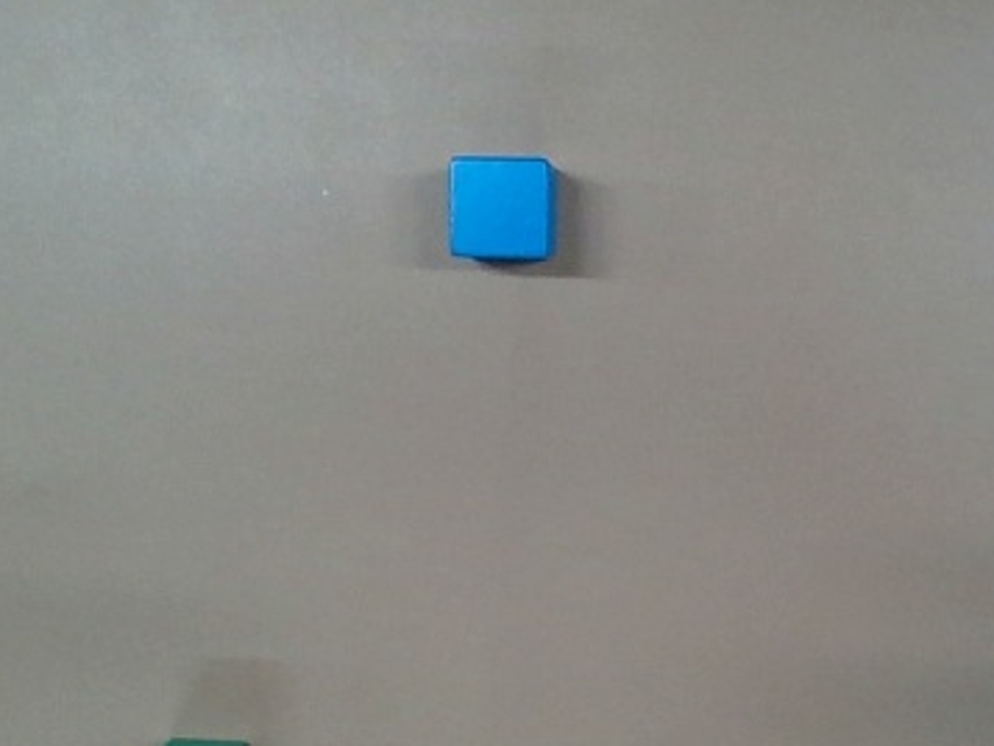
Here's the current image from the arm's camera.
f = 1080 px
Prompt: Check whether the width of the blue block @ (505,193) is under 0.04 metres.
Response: no

